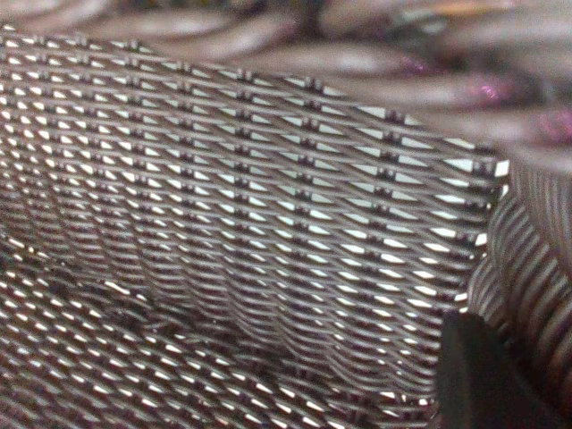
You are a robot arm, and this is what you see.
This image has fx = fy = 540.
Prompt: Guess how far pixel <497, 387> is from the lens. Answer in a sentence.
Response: The depth at pixel <497, 387> is 9.4 cm.

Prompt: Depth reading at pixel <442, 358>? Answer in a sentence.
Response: Pixel <442, 358> is at a depth of 12.1 cm.

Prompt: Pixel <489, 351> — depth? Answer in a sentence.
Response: Relative to the camera, pixel <489, 351> sits at a depth of 10.5 cm.

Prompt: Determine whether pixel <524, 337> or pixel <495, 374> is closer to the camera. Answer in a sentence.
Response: Out of pixel <524, 337> and pixel <495, 374>, closest to the camera is pixel <495, 374>.

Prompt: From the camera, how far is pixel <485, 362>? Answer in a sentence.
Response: The distance between the lens and pixel <485, 362> is 10.2 cm.

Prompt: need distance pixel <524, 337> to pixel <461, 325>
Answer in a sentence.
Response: The straight-line distance between pixel <524, 337> and pixel <461, 325> is 1.7 cm.

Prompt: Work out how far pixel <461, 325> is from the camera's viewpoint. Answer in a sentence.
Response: Pixel <461, 325> has a depth from the camera of 11.6 cm.

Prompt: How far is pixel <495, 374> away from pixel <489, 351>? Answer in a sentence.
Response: The segment joining pixel <495, 374> and pixel <489, 351> has a length of 0.8 cm.

